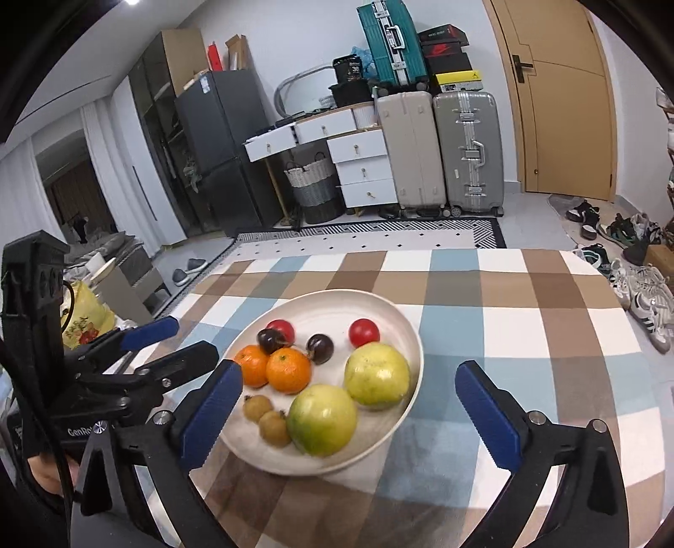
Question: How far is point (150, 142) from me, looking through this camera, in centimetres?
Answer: Roughly 182.9 centimetres

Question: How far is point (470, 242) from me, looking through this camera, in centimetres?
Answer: Roughly 120.5 centimetres

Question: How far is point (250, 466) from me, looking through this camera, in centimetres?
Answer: Roughly 16.8 centimetres

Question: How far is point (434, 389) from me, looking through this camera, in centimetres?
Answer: Roughly 19.3 centimetres

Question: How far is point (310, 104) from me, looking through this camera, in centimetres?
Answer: Roughly 166.7 centimetres

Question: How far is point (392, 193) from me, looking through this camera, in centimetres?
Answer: Roughly 154.6 centimetres

